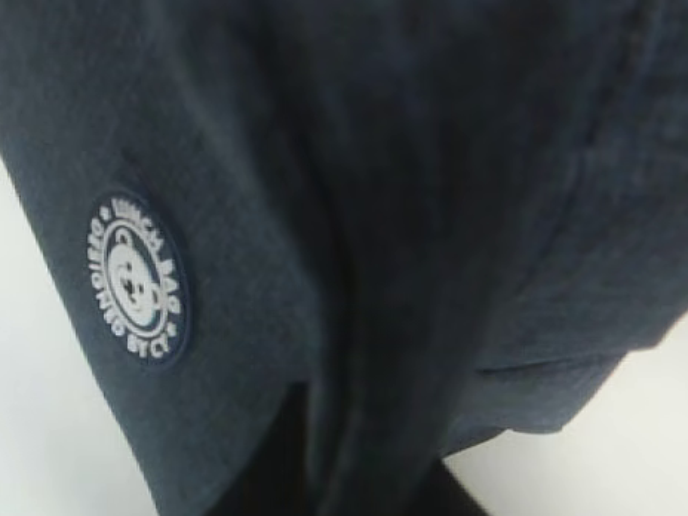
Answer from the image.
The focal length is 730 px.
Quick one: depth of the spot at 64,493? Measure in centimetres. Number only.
20.0
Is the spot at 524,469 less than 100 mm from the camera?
no
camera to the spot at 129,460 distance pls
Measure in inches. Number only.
8.0
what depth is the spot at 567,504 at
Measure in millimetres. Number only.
208
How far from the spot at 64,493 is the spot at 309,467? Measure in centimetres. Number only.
13.5
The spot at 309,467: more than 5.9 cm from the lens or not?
yes
